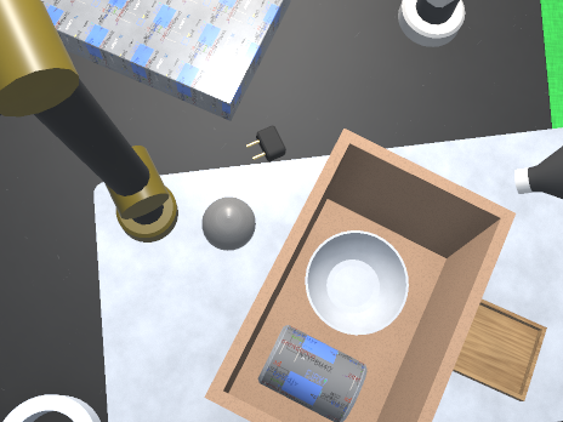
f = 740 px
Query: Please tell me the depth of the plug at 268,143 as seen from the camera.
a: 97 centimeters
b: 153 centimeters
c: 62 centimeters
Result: a: 97 centimeters
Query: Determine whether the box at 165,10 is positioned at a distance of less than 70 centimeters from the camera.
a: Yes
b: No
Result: b: No
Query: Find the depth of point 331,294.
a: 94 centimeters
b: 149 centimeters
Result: a: 94 centimeters
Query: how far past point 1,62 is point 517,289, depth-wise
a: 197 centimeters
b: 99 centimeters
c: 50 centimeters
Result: c: 50 centimeters
